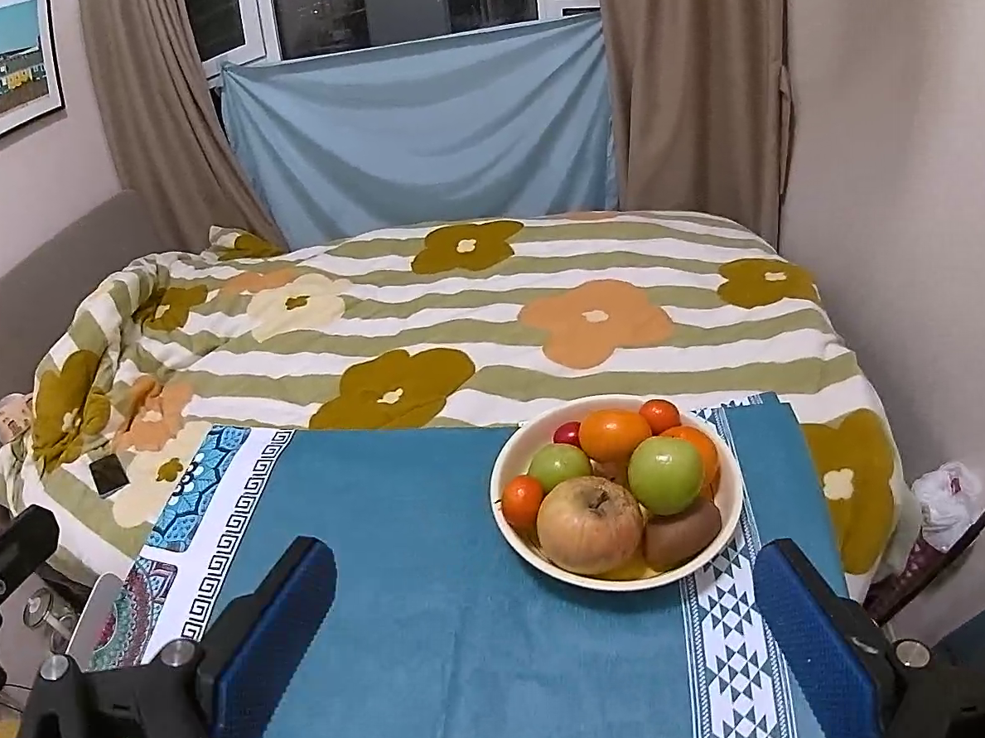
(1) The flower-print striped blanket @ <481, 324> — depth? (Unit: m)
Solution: roughly 0.985m
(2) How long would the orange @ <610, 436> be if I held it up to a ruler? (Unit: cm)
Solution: roughly 5.6cm
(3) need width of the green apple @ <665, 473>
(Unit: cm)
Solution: roughly 5.3cm
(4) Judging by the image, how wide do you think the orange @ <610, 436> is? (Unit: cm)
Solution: roughly 4.0cm
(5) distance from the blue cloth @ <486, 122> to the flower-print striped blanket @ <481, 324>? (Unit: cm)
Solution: roughly 87.1cm
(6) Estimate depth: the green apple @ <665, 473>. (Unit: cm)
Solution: roughly 34.0cm
